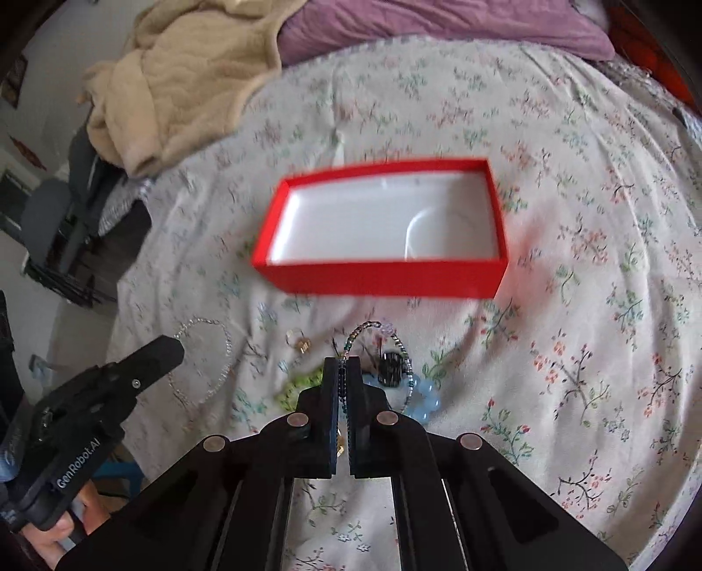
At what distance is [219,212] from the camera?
0.34m

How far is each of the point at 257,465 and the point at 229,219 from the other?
324 millimetres

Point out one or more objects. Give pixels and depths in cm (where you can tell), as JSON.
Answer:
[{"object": "open red box", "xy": [386, 281], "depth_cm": 18.6}, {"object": "dark seed-bead bracelet", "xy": [373, 330]}, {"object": "floral bedspread", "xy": [571, 220]}]

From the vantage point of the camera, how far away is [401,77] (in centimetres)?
27.2

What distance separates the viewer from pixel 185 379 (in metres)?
0.25

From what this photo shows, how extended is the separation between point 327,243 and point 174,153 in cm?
53.5

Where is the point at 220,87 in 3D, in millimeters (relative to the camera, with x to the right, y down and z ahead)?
(-286, -490, 438)

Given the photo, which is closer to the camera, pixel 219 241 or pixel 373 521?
pixel 373 521

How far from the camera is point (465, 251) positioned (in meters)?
0.17

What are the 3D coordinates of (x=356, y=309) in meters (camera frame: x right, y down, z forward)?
(0.010, 0.010, 0.217)

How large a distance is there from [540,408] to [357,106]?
1.261 ft

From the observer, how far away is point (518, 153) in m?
0.20

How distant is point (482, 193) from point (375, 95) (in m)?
0.23

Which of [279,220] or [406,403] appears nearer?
[406,403]

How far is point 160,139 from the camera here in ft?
1.62

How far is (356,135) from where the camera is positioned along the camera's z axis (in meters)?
0.29

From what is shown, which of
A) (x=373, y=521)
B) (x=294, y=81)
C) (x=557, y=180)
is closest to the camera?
(x=373, y=521)

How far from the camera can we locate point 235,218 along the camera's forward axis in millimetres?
314
